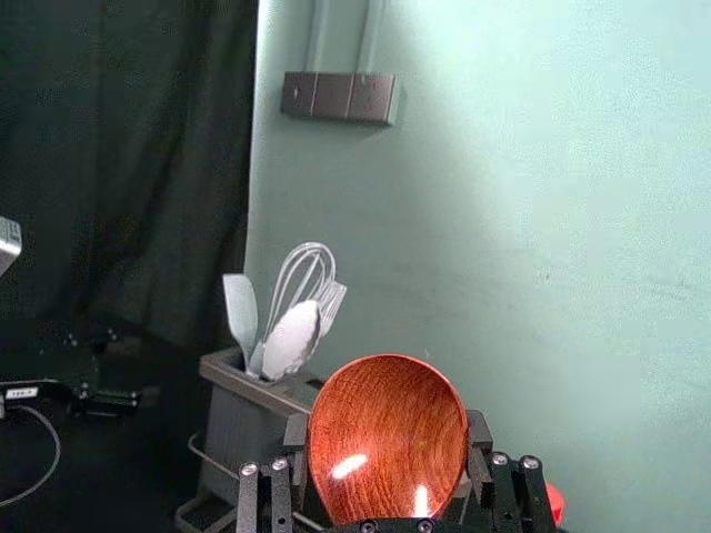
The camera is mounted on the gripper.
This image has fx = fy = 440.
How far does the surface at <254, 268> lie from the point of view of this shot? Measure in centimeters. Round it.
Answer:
Roughly 107 centimeters
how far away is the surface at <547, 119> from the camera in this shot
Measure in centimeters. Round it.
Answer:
Roughly 74 centimeters
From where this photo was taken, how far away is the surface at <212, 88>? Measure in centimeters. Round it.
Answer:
Roughly 93 centimeters
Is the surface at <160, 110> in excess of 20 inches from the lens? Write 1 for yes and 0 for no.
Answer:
1
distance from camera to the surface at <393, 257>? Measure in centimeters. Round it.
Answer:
Roughly 89 centimeters
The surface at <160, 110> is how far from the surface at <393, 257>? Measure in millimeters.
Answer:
Roughly 551 millimeters
